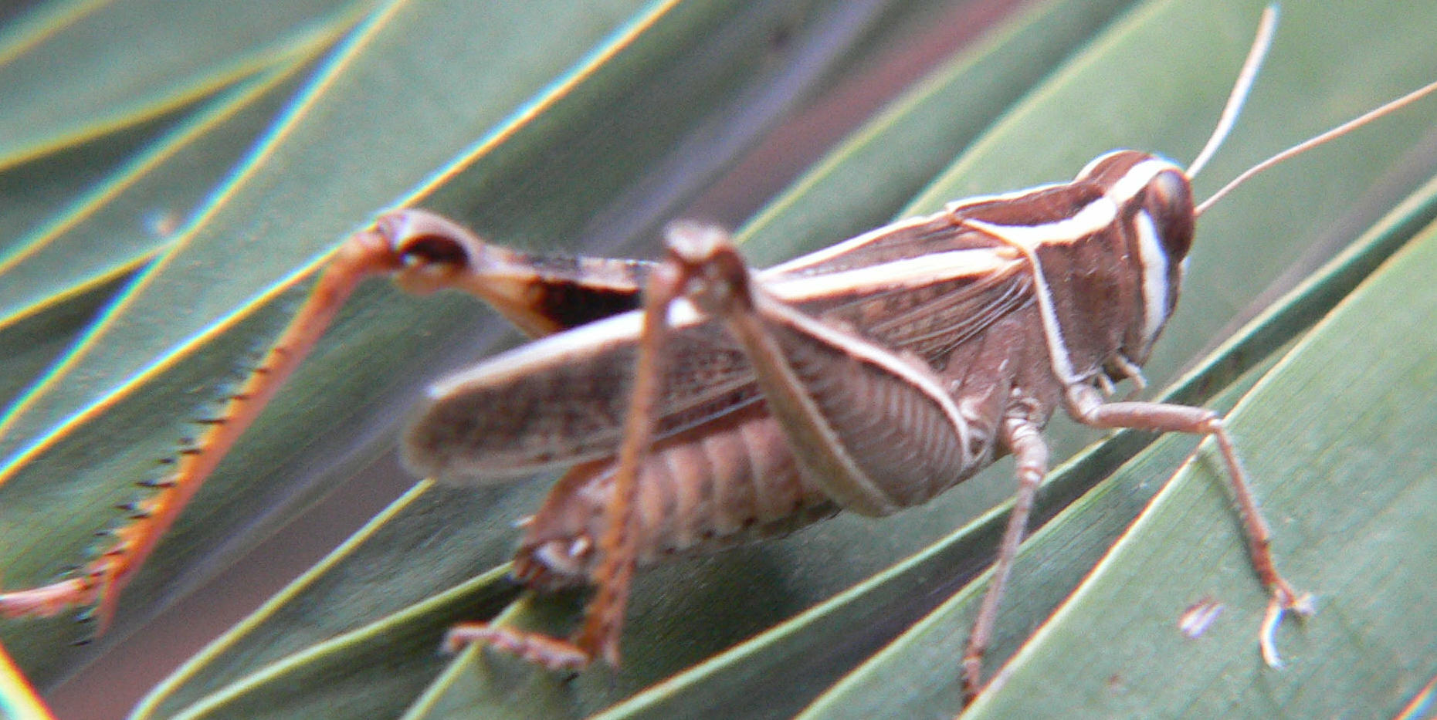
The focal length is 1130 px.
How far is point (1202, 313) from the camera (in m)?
0.082
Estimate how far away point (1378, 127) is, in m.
0.085
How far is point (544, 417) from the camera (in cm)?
5.9
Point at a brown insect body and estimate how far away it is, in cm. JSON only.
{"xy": [723, 393], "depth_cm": 6.4}
